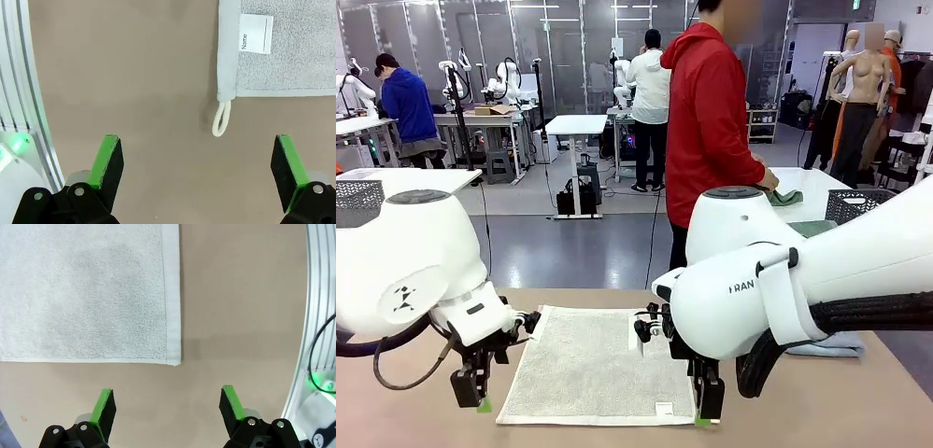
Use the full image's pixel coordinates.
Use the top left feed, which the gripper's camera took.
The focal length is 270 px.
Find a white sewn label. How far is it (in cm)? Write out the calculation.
Location: (255, 32)
Edges: (254, 52), (256, 15)
Apparent span = √((256 − 254)² + (52 − 15)²) = 37 px
Physical span ≈ 3.1 cm
Depth = focal length × physical span ÷ apparent span = 270 × 3.1 ÷ 37 = 22.6 cm
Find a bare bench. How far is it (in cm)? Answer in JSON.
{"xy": [127, 1], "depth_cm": 20.4}
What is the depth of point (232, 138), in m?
0.253
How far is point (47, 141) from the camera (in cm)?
41.4
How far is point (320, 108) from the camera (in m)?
0.243
